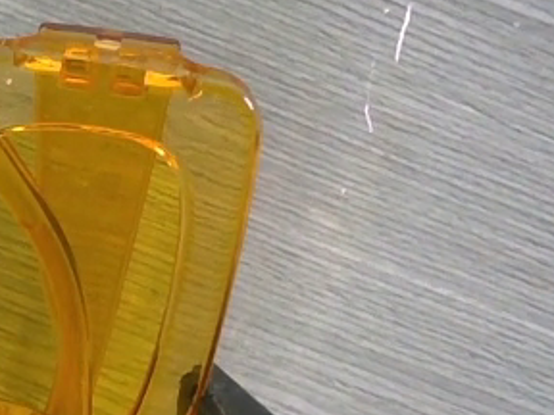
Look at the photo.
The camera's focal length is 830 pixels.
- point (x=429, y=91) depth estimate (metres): 0.265
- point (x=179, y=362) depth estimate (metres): 0.127
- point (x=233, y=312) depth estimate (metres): 0.249
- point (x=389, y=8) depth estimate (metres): 0.261
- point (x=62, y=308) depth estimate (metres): 0.122
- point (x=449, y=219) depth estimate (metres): 0.267
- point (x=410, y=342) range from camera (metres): 0.264
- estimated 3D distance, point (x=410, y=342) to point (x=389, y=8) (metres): 0.099
